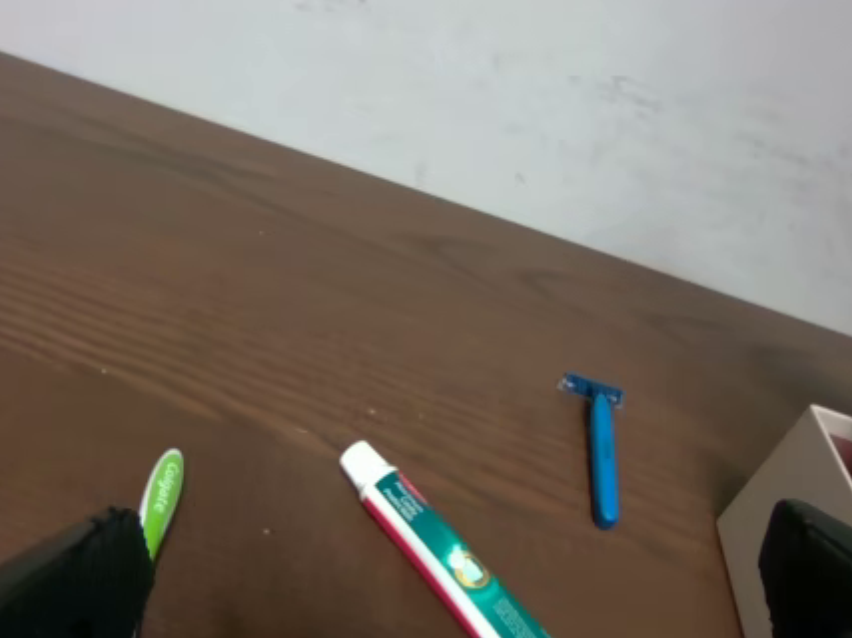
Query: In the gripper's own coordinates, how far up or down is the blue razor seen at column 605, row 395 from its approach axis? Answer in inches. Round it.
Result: Down: 6in
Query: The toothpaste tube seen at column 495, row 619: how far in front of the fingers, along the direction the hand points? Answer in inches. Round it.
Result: ~4in
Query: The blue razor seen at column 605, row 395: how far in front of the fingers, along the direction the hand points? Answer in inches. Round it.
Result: ~11in
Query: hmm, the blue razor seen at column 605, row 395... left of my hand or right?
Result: Right
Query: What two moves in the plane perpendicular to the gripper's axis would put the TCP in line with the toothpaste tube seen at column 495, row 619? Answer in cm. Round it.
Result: Right: 2cm, then down: 15cm
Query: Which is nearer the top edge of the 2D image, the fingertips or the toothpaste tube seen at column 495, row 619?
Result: The fingertips
